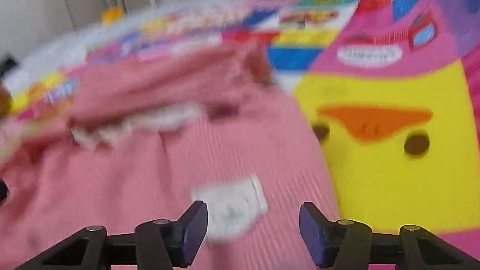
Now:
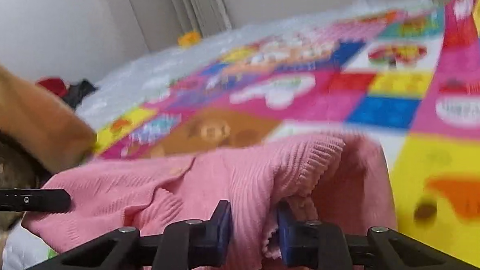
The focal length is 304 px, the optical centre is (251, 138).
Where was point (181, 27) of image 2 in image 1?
[106, 4]
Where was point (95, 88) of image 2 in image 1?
[18, 63]
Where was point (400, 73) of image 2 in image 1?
[307, 31]
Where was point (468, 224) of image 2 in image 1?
[364, 144]
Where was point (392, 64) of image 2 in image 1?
[300, 24]
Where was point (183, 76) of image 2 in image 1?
[100, 44]
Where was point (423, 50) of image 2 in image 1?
[335, 14]
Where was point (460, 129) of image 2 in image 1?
[360, 69]
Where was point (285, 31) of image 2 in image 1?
[205, 4]
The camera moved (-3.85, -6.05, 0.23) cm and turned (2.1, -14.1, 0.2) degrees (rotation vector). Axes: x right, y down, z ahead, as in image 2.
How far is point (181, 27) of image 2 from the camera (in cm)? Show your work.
In image 1: (106, 4)
Lens distortion: too large to triangulate
Estimated depth ≈ 252.7 cm
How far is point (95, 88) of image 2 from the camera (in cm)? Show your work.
In image 1: (18, 63)
Lens distortion: too large to triangulate
Estimated depth ≈ 143.3 cm
